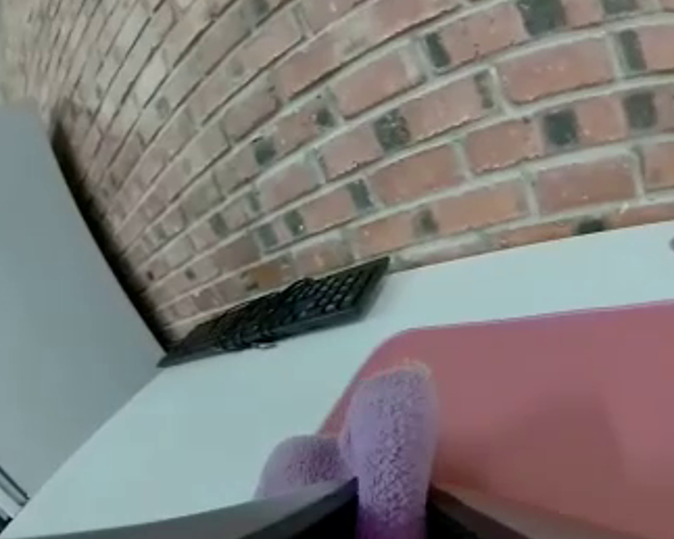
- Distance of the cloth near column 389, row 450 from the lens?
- Looks like 3 in.
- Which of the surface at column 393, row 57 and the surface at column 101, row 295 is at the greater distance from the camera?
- The surface at column 101, row 295.
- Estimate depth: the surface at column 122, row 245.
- Looks like 32 in.
